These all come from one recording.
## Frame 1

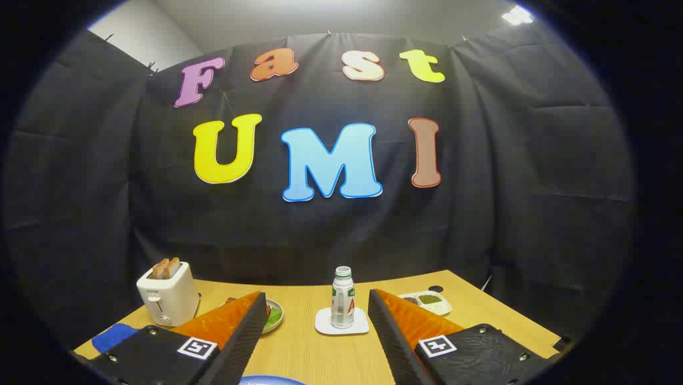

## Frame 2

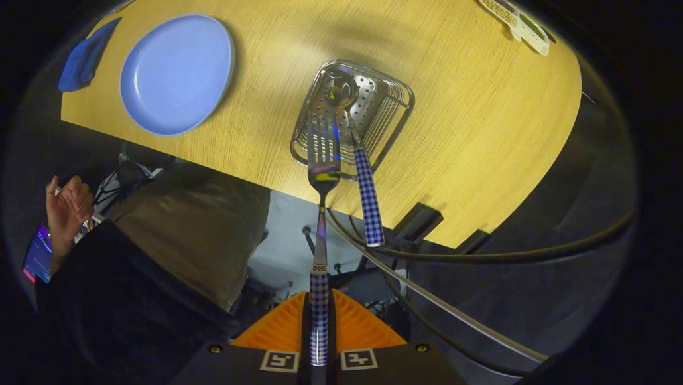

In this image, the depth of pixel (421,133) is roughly 255 millimeters.
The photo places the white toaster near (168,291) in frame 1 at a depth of 348 millimeters.
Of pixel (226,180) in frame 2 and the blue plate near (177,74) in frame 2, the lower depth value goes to the blue plate near (177,74) in frame 2.
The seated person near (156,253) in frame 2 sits 223 millimeters from the camera.
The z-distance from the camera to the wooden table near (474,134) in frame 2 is 255 millimeters.
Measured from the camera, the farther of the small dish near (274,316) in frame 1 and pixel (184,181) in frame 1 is pixel (184,181) in frame 1.
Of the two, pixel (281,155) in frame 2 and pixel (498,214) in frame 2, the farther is pixel (498,214) in frame 2.
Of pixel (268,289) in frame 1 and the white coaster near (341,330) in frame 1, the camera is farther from pixel (268,289) in frame 1.
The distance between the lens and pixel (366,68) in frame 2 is 199 millimeters.
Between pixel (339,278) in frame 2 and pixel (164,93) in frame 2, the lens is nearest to pixel (164,93) in frame 2.
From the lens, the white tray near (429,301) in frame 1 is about 527 millimeters away.
